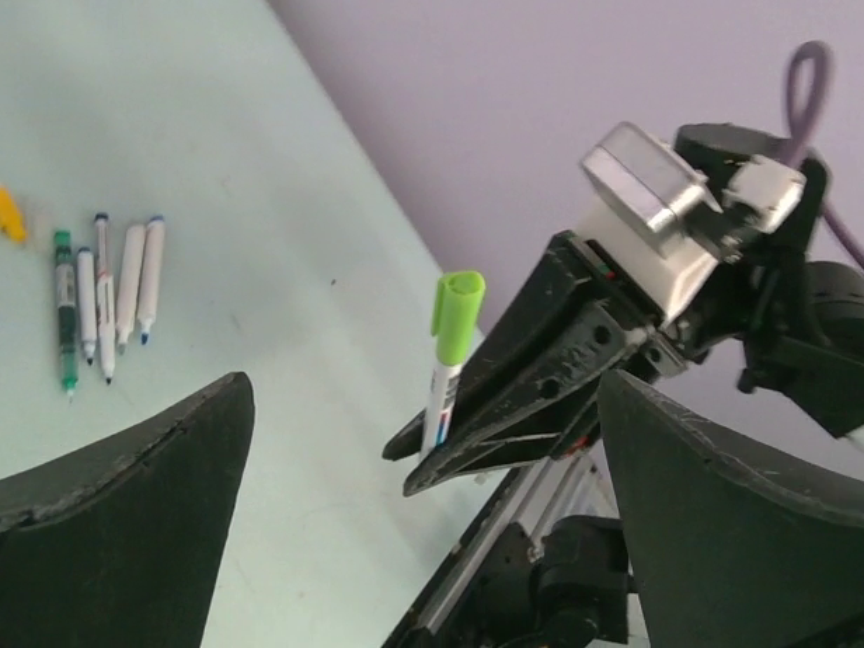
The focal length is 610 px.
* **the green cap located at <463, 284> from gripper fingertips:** 48 millimeters
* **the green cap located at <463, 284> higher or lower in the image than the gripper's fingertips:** higher
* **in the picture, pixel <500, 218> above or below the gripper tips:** above
